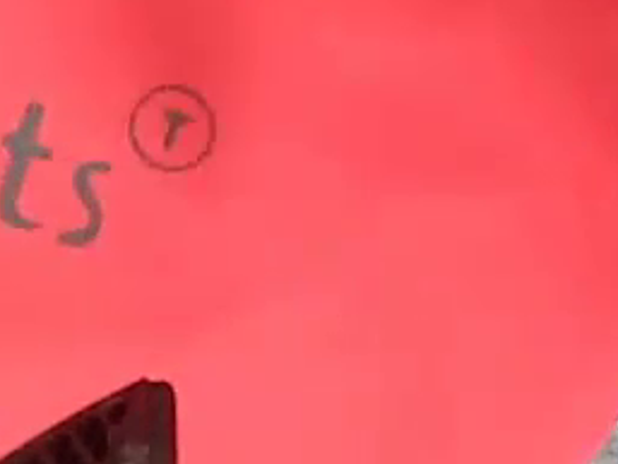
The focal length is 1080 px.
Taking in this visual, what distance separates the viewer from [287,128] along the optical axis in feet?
0.523

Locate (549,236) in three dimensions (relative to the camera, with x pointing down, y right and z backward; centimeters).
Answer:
(0.1, 3.6, -16.6)

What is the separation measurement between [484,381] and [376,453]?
0.86 inches

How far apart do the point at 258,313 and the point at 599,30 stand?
0.214 feet

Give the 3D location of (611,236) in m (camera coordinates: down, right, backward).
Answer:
(0.001, 0.045, -0.166)

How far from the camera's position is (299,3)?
6.00 inches

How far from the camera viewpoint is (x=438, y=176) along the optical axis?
0.533 ft

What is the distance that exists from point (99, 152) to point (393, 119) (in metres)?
0.044

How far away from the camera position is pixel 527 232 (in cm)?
16.6

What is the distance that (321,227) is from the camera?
0.165 metres

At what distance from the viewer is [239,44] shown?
0.155 meters

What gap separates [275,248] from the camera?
166 mm

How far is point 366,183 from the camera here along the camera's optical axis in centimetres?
16.3

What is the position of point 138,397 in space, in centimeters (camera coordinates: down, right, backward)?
(2.0, -2.0, -12.7)

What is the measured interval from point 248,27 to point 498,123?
1.53 inches

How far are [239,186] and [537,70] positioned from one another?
0.046 m

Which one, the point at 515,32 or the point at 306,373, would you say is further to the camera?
the point at 306,373

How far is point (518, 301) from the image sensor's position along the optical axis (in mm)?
170

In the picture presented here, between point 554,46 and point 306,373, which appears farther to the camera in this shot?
point 306,373
